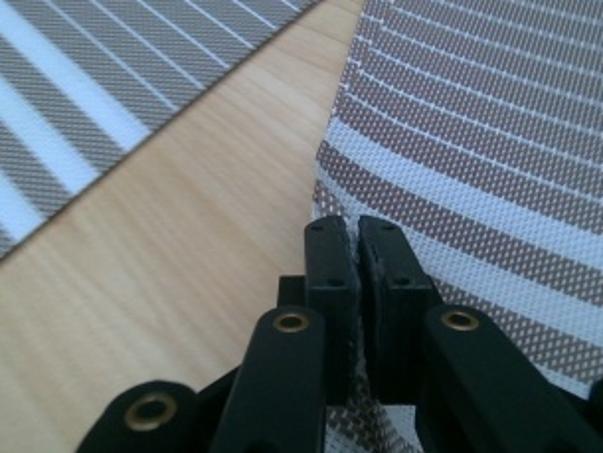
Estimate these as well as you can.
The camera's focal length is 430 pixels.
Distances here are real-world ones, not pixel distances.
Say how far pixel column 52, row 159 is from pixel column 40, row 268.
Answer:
4.1 cm
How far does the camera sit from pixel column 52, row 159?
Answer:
15.5 cm
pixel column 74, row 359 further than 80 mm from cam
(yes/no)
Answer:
yes
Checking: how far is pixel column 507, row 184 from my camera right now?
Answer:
12.8 cm
